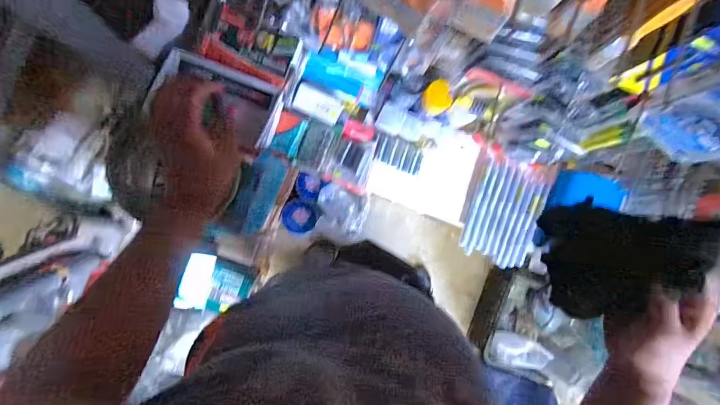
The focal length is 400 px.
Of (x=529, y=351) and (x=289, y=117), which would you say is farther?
(x=529, y=351)

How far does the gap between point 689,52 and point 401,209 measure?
105.1 centimetres

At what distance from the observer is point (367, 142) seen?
100.8 centimetres

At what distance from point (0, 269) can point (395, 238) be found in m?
1.095

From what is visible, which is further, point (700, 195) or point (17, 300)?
point (700, 195)

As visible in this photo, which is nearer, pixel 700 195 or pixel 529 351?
pixel 700 195

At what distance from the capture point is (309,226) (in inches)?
50.19

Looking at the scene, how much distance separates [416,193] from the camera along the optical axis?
1.453 metres

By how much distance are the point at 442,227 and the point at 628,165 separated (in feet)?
2.078

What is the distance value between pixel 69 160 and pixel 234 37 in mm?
416

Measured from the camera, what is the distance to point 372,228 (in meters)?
1.487

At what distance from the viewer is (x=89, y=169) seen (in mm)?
852

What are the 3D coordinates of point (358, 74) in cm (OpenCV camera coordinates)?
(-0.2, -31.2, 98.0)

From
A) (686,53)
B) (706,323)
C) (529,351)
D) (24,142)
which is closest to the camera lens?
(706,323)

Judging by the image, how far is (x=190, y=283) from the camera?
98.3cm

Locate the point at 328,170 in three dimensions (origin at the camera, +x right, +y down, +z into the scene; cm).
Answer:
(-8.0, -8.1, 102.8)

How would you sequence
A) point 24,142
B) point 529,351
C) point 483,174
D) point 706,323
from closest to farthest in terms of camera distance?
point 706,323, point 24,142, point 483,174, point 529,351

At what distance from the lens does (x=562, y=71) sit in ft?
2.090

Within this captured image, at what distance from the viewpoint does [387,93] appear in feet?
3.281

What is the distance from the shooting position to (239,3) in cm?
88.3

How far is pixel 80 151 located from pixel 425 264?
1086 mm

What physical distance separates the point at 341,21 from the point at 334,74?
0.908ft

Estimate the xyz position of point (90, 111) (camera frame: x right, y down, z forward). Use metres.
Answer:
(-0.528, -0.178, 0.812)
